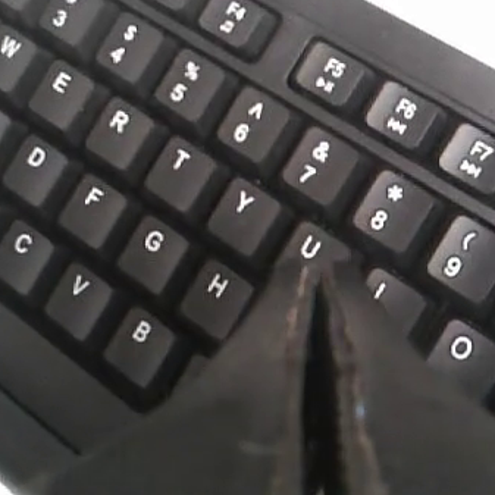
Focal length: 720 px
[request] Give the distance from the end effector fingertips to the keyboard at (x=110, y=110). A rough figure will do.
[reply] 3 inches.
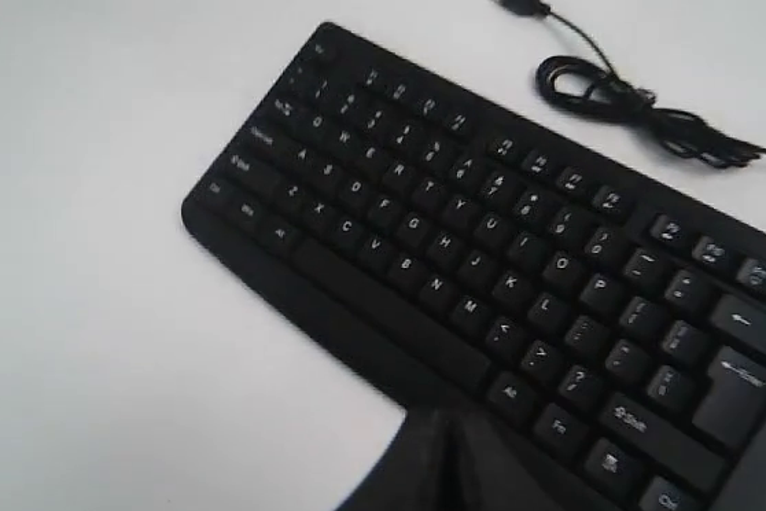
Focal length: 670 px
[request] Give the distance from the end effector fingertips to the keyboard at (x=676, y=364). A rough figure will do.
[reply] 7 inches.
